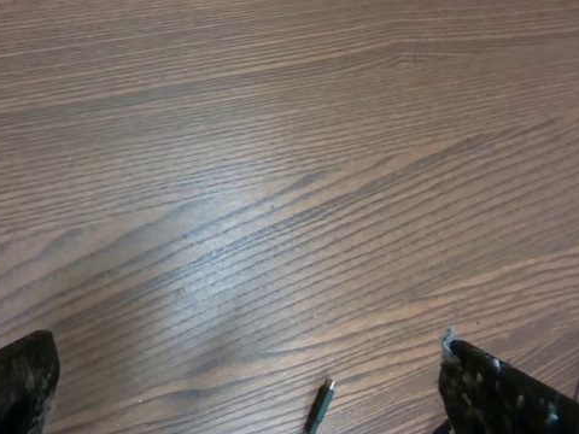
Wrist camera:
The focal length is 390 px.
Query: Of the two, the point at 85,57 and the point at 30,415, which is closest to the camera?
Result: The point at 30,415.
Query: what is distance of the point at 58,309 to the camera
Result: 0.247 m.
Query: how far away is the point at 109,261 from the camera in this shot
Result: 0.262 m.
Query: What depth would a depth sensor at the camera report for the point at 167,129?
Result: 0.291 m.
